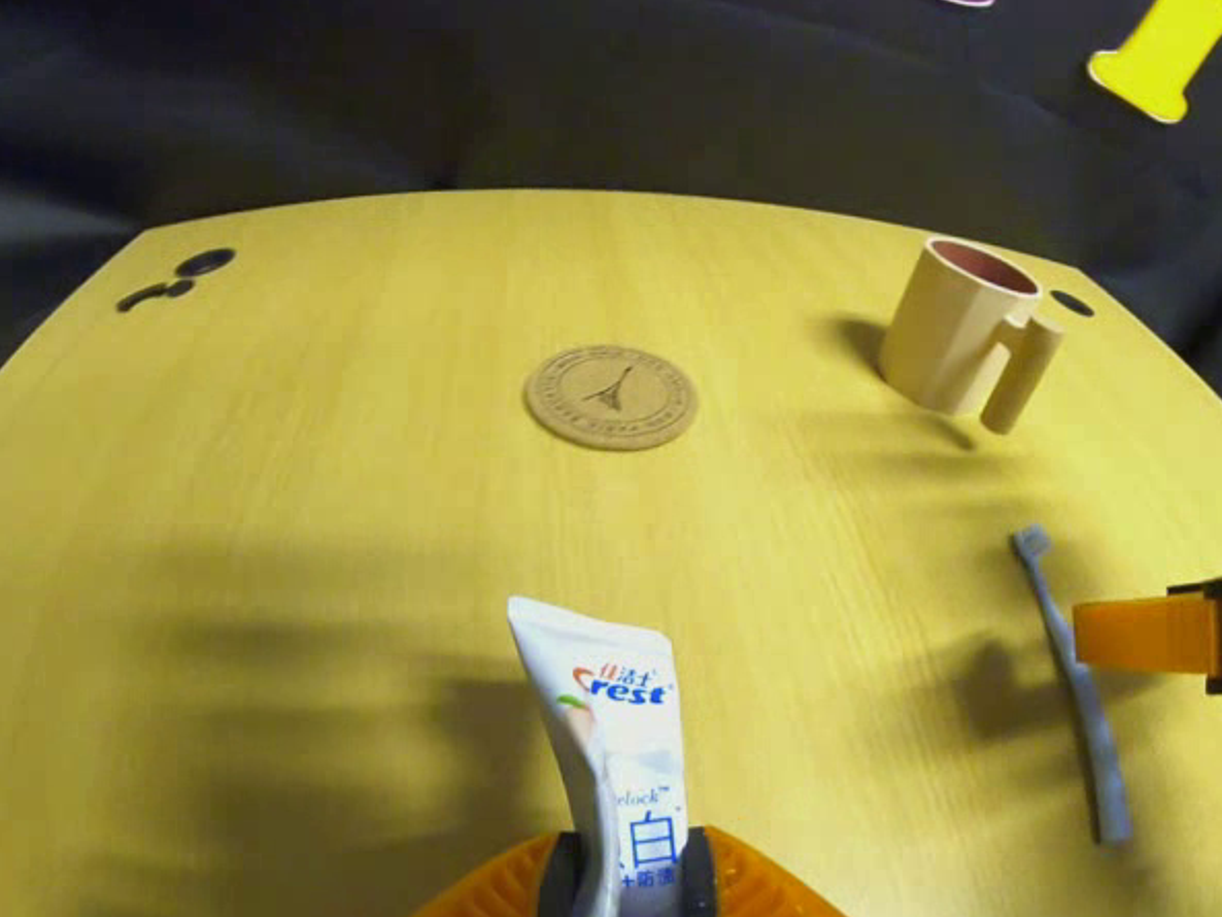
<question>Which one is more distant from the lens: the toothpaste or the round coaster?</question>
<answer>the round coaster</answer>
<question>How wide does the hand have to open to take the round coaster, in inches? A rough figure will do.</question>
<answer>4 inches</answer>
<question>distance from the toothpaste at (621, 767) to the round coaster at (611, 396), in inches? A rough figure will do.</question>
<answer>10 inches</answer>
